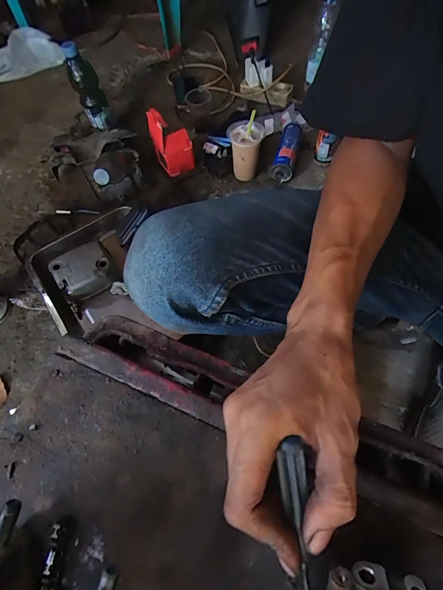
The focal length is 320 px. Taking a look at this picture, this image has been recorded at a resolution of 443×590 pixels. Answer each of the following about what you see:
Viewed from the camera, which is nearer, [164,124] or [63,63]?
[164,124]

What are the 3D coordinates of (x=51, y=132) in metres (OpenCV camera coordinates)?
(-0.497, -0.475, 0.942)

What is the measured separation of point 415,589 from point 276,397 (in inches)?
4.83

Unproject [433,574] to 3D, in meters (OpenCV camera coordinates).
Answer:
(0.159, 0.210, 0.242)

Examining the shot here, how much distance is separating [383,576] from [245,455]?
102 mm

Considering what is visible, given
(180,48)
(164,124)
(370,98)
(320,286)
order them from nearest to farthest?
(320,286)
(370,98)
(164,124)
(180,48)

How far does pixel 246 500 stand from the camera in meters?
0.172

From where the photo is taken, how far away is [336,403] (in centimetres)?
20.0

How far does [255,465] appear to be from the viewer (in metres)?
0.177

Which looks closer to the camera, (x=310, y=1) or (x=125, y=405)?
(x=125, y=405)

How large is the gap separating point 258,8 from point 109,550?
51.84 inches

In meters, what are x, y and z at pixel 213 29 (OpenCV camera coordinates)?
(-0.025, -0.877, 1.060)

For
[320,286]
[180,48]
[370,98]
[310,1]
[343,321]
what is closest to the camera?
[343,321]

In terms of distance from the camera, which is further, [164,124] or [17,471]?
[164,124]

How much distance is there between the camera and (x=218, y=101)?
93.0 cm

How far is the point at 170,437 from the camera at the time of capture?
0.290m

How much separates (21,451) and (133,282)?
18.6 centimetres

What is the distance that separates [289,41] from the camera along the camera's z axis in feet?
3.916

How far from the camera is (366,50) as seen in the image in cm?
26.4

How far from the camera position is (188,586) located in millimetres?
246

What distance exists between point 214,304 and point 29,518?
0.238 m

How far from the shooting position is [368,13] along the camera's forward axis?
0.245 m

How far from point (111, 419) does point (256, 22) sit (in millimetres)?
1213
